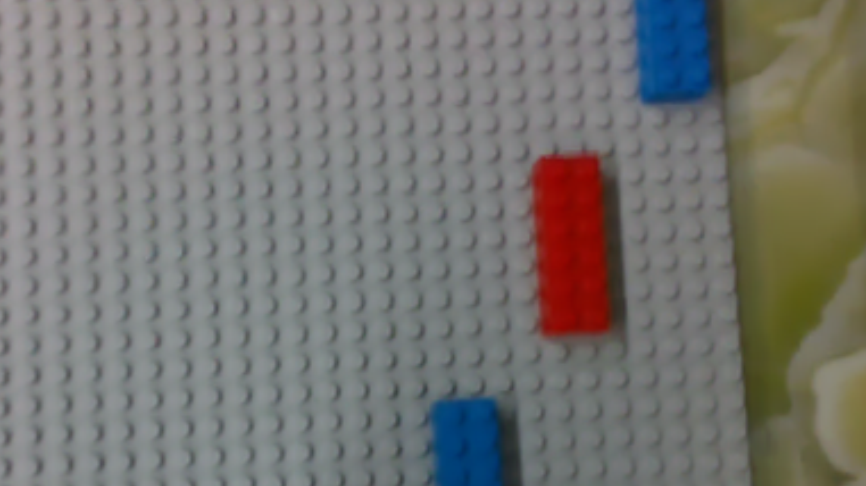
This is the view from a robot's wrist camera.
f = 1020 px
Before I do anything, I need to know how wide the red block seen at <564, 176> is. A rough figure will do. Approximately 2 centimetres.
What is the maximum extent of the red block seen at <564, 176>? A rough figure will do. I'd guess 5 centimetres.
